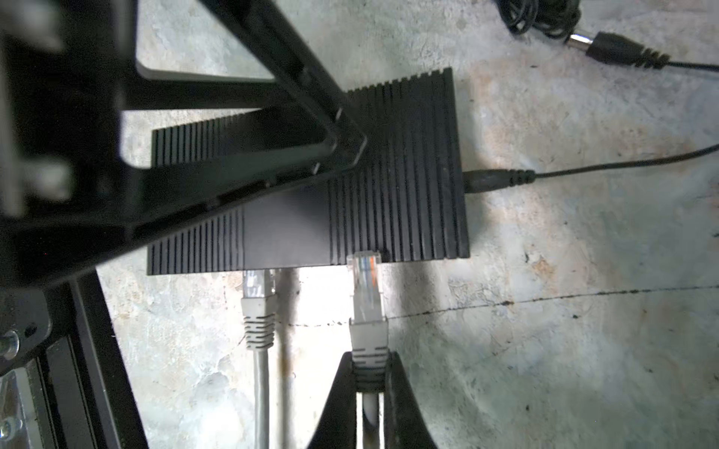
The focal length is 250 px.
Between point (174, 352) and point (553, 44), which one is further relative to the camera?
point (174, 352)

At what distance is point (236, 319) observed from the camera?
0.133 m

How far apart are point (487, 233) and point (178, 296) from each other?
0.166 m

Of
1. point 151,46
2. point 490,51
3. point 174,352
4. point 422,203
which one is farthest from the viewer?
point 151,46

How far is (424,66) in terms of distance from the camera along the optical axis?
122 mm

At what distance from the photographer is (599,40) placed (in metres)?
0.101

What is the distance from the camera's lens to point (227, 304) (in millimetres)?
135

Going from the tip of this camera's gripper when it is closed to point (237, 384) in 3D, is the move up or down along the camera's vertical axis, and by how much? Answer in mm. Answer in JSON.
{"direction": "down", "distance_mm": 28}

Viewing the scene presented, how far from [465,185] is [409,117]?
0.036 meters

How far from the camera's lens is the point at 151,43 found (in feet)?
0.545

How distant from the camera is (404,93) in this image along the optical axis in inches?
3.79

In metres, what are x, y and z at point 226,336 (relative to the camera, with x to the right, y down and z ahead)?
(-0.076, 0.057, 0.133)

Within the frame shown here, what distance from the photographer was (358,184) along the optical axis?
3.89 inches

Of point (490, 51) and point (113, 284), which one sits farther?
point (113, 284)

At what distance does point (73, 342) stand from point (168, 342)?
7.2cm

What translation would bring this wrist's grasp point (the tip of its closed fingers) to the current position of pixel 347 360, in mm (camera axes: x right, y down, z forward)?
(-7, -6, -8)

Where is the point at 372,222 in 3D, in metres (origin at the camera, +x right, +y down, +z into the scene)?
(0.001, 0.001, 0.094)

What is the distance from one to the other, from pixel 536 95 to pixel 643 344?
100 mm

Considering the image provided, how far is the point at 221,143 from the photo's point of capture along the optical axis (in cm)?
11.7

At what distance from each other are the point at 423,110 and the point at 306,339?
0.360ft

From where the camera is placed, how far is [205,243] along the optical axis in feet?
0.365

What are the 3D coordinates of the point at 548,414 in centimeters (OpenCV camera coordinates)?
(6.9, 7.1, 9.9)

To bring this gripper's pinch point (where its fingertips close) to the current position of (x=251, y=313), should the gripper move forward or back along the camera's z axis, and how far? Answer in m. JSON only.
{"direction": "forward", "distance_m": 0.020}

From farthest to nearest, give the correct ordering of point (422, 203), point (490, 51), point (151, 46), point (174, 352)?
point (151, 46) → point (174, 352) → point (490, 51) → point (422, 203)

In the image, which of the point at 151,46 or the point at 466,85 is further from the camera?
the point at 151,46

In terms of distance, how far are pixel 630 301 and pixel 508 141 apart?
0.242 ft

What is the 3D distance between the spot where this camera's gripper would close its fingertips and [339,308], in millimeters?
32
